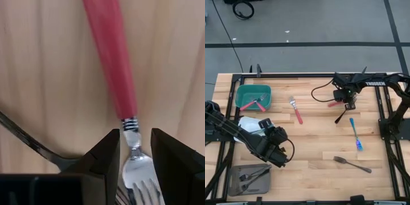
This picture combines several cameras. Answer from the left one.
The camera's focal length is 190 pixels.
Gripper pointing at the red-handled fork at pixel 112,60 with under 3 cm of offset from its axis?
no
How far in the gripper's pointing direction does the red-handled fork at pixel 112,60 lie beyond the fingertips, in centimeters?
0.8
